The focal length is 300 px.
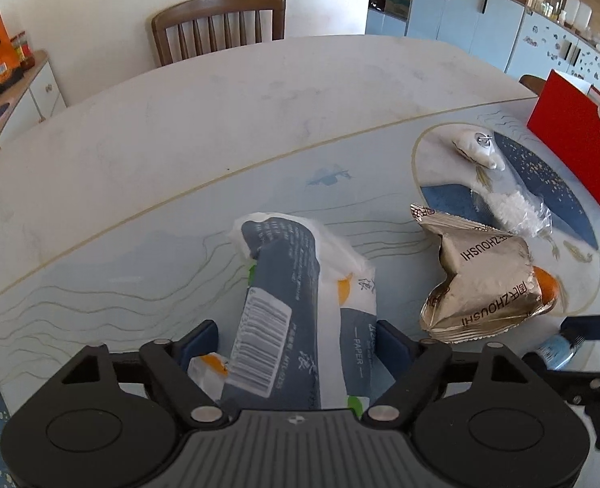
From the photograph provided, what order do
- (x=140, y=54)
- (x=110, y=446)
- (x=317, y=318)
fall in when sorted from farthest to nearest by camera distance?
(x=140, y=54), (x=317, y=318), (x=110, y=446)

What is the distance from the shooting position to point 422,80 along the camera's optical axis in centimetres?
38.5

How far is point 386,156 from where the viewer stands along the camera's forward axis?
0.812ft

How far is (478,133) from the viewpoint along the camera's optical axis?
251 millimetres

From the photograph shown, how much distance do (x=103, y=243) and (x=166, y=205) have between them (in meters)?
0.061

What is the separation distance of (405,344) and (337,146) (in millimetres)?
192

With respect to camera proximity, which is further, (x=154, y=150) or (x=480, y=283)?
(x=154, y=150)

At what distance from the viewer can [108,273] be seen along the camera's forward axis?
18.7 centimetres

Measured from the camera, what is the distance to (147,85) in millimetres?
357

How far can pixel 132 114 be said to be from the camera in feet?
1.021

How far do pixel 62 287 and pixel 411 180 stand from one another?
0.950 feet

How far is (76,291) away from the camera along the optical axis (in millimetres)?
177

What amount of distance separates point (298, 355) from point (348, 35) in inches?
23.83

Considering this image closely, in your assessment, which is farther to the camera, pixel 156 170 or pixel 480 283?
pixel 156 170

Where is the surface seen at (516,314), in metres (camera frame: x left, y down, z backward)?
(-0.121, 0.038, -0.133)

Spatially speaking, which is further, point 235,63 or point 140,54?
point 140,54

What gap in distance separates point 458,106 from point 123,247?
1.394ft

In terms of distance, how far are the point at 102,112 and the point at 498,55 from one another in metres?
2.310

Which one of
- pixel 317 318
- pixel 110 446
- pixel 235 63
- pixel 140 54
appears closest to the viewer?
pixel 110 446

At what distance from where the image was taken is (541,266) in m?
0.179

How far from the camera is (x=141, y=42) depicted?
2.398 feet

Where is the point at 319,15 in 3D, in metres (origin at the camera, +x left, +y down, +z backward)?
(-0.085, -0.925, -0.962)

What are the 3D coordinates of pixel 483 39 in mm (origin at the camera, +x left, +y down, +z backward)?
(-1317, -1470, -1477)
